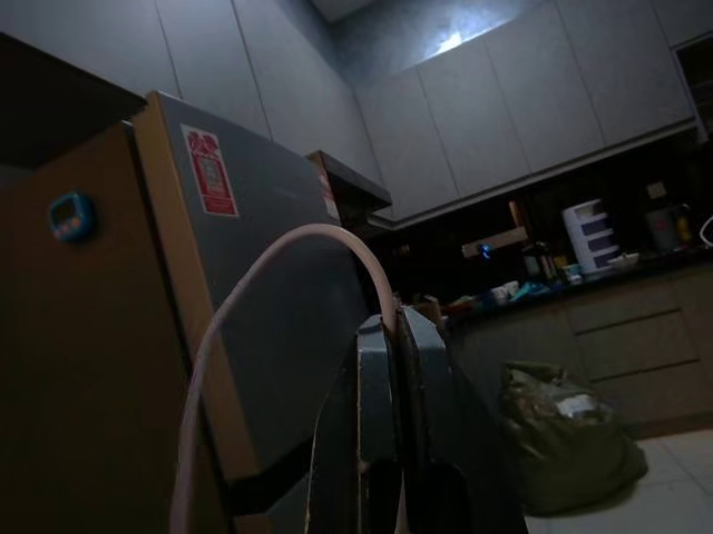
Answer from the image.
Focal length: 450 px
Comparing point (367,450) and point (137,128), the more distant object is point (137,128).
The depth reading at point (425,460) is 2.6 in.
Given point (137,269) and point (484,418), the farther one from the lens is point (137,269).
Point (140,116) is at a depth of 23.0 in.
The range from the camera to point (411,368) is 3.2 in.
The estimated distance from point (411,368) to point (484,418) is 0.6 in.
